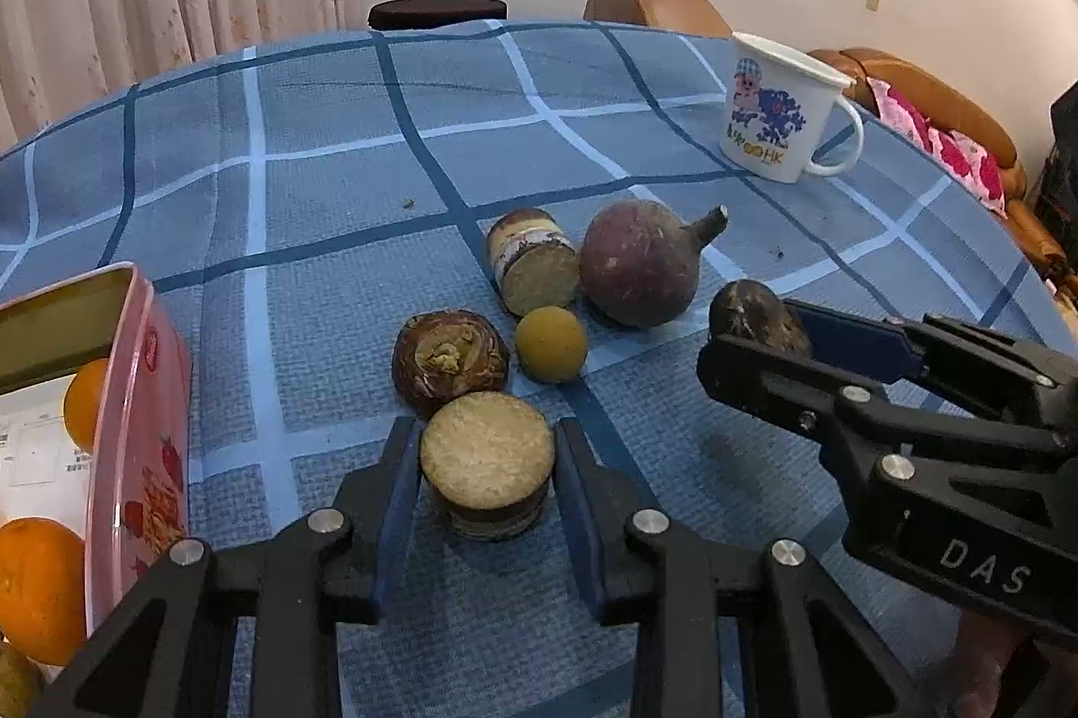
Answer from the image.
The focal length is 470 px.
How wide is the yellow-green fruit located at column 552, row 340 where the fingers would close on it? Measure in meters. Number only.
0.024

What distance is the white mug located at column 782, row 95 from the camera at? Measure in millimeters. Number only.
250

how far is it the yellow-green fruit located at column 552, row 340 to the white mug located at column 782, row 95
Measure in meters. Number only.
0.258

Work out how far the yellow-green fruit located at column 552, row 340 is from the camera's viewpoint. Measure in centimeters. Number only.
15.5

